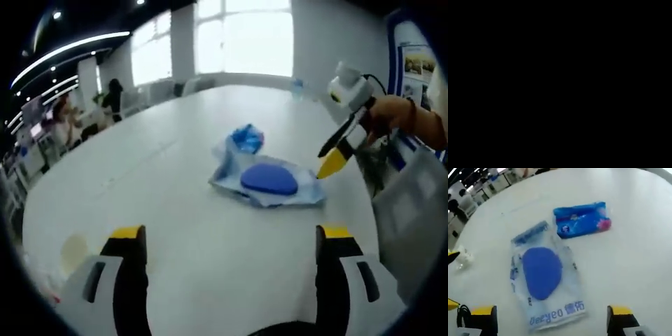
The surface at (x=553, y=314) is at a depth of 13 centimetres.
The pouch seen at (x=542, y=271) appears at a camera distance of 18 centimetres.
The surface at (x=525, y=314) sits 14 centimetres from the camera.
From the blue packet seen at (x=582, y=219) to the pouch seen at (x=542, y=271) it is 15 centimetres.
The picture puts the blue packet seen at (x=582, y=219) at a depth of 23 centimetres.
